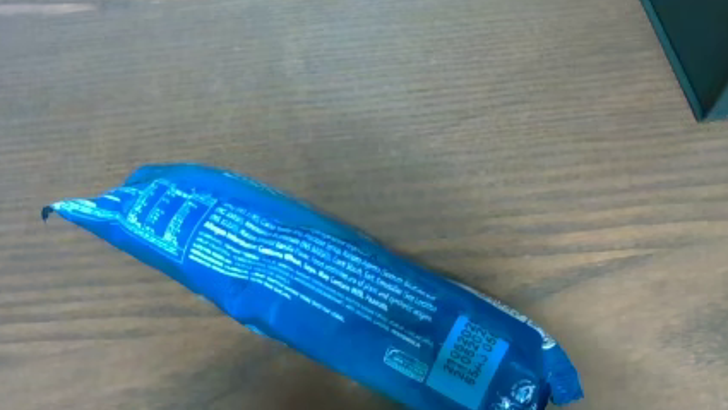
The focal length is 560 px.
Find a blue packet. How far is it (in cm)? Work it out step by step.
Pixel: (293, 273)
Endpoints: (124, 184), (544, 405)
Span in the image = √((544 - 124)² + (405 - 184)²) = 475 px
True span ≈ 15.5 cm
Depth = focal length × true span / span in the image = 560 × 15.5 / 475 = 18.3 cm
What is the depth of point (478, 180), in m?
0.235
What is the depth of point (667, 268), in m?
0.219
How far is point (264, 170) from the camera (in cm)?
23.6
